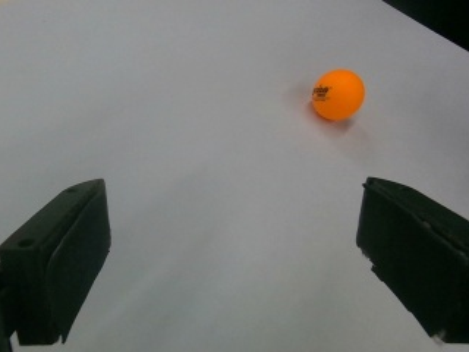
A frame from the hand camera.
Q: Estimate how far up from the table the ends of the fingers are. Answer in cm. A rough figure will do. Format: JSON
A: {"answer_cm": 8}
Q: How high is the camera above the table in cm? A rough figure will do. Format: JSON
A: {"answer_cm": 17}
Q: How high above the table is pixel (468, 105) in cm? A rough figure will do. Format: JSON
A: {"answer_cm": 0}
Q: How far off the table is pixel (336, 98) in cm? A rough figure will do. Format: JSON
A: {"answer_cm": 3}
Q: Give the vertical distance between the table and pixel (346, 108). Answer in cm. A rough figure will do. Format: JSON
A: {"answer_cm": 2}
